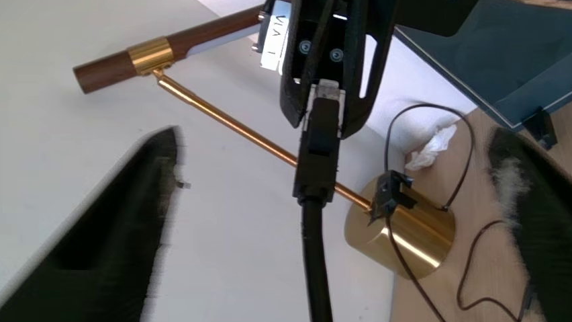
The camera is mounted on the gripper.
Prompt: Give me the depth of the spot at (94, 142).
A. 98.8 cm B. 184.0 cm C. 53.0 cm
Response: C

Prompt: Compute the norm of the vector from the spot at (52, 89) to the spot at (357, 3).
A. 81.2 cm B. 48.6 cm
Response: B

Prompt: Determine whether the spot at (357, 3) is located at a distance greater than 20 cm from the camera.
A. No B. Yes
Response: A

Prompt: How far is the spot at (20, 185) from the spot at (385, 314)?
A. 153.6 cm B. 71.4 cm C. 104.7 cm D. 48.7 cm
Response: D

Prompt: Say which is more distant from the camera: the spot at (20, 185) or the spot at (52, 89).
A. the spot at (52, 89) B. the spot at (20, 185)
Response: A

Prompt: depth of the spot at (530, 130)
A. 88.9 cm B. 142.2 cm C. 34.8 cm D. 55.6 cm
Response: D

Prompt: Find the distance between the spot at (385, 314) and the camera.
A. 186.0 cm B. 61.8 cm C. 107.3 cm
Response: B

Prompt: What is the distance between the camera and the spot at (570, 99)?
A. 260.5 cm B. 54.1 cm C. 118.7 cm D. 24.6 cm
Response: B

